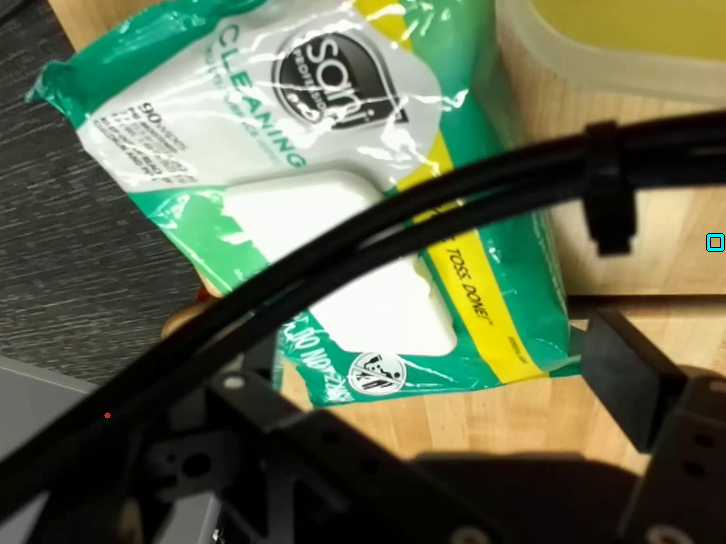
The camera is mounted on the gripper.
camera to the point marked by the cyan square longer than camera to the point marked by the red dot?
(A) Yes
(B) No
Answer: A
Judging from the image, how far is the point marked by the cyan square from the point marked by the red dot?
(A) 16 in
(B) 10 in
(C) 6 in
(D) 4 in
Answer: B
